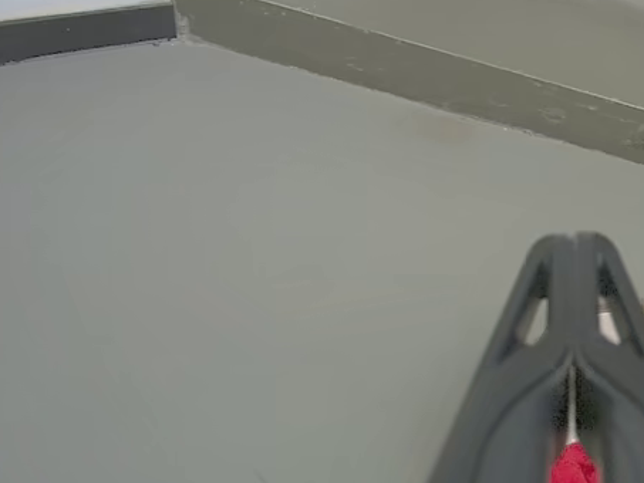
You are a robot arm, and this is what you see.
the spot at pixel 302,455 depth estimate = 53 centimetres
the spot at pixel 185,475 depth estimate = 52 centimetres
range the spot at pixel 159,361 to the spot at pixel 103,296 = 8 centimetres
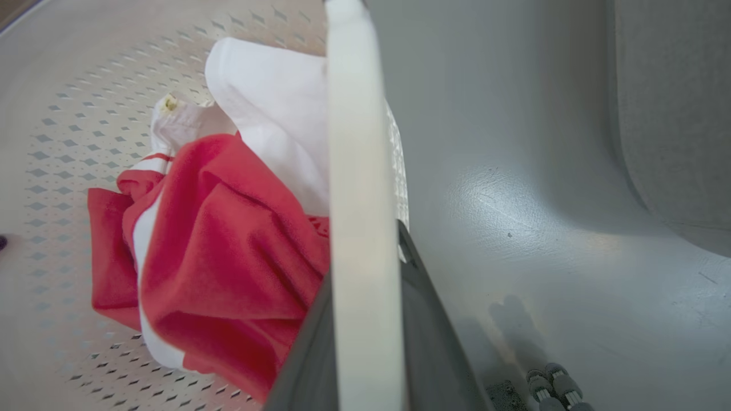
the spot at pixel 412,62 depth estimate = 34 centimetres
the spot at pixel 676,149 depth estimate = 18 centimetres
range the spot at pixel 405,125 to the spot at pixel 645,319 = 32 centimetres
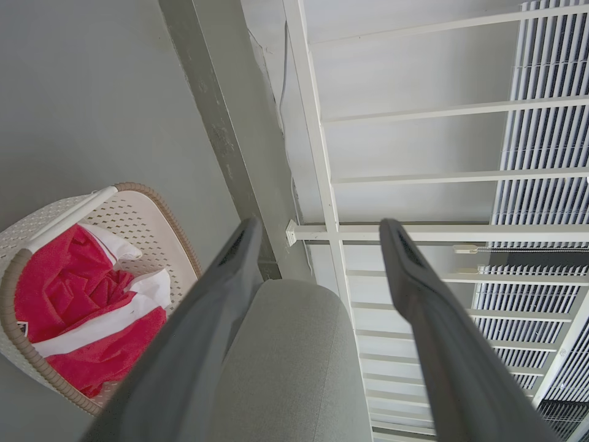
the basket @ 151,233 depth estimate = 46 centimetres
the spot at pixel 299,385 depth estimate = 57 centimetres
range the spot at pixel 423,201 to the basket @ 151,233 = 92 centimetres
